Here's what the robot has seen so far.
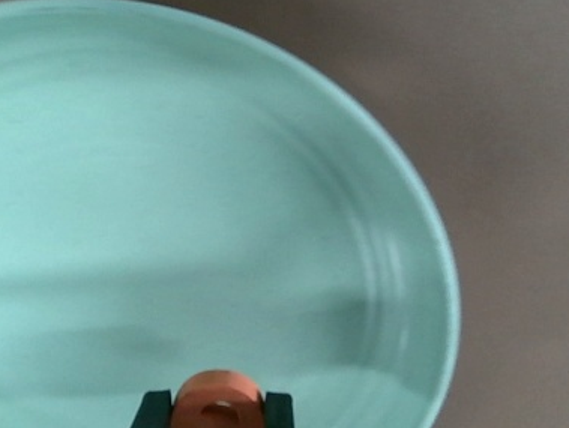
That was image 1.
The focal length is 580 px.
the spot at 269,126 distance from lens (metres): 0.158
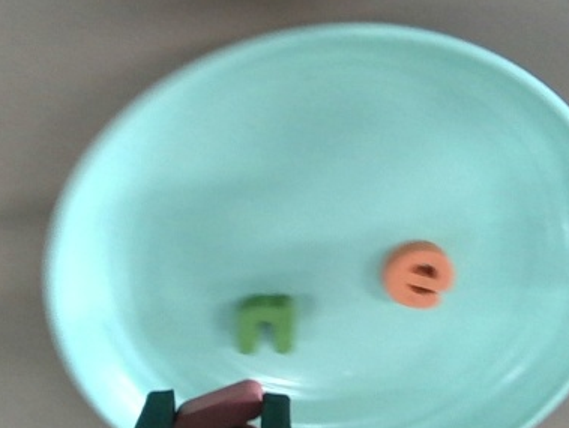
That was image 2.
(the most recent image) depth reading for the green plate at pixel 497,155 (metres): 0.200
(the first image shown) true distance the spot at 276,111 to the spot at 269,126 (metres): 0.007
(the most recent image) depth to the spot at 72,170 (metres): 0.203
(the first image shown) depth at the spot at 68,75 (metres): 0.151
